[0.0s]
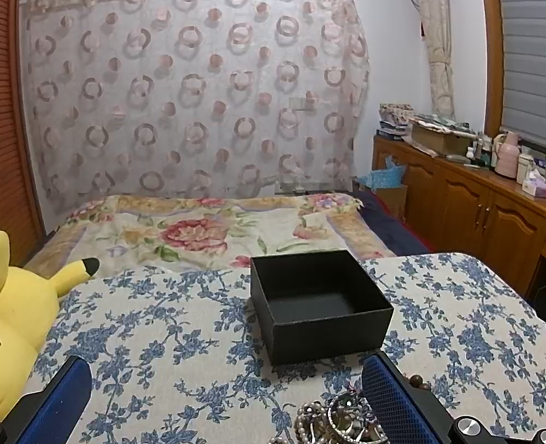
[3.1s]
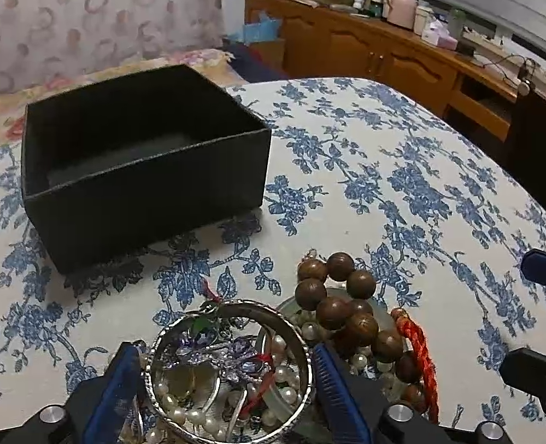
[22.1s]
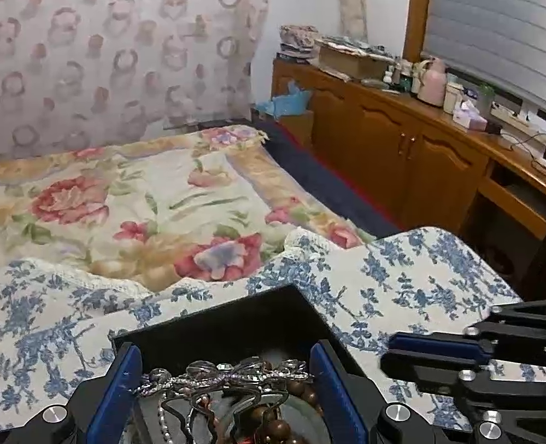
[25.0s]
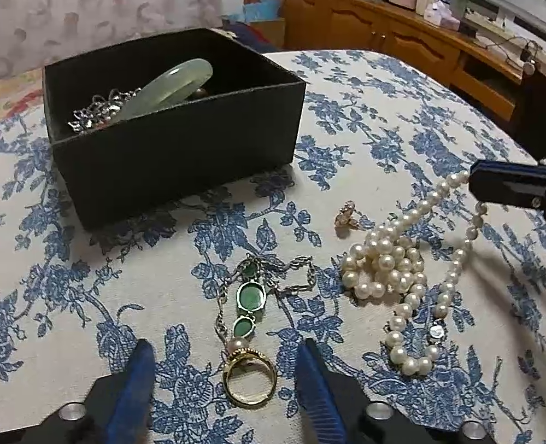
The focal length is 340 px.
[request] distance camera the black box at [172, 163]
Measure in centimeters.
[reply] 16
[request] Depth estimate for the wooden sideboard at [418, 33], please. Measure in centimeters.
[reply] 115
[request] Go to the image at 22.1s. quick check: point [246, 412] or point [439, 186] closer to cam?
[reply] point [246, 412]
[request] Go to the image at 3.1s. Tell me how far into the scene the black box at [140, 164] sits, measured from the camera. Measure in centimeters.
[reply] 14
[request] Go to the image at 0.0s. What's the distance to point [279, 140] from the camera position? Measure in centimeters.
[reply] 225
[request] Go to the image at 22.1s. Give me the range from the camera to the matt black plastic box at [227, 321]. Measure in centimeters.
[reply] 21
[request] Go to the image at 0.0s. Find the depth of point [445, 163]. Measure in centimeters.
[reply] 169
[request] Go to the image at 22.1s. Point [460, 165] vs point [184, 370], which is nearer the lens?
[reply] point [184, 370]
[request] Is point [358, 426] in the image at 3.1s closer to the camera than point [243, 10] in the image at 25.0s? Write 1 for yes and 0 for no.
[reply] 1
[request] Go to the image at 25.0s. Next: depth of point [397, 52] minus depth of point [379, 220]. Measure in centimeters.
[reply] 109
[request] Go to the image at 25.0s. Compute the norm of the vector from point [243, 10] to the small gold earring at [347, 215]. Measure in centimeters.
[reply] 187
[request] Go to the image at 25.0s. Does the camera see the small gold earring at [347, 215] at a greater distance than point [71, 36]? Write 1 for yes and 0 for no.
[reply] 0
